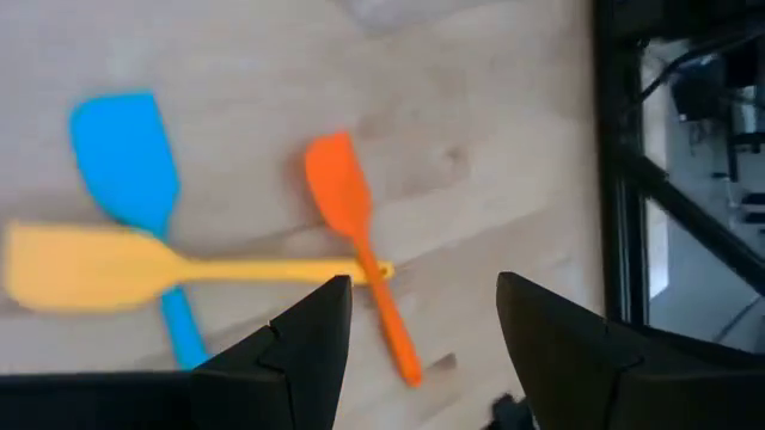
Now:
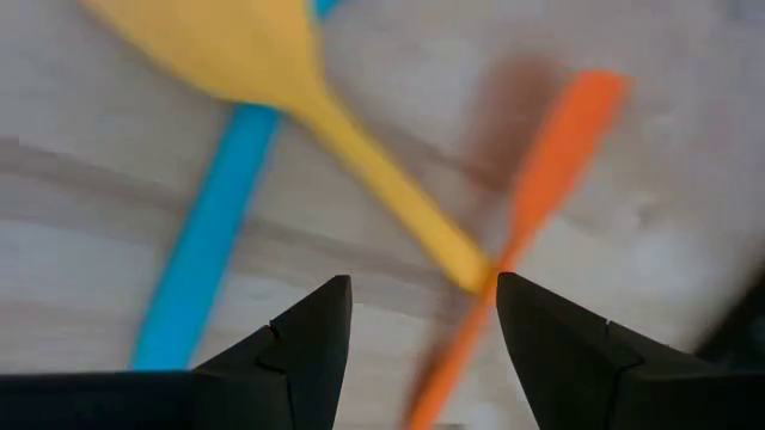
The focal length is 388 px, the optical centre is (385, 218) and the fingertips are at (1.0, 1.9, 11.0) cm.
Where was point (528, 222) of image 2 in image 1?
[355, 227]
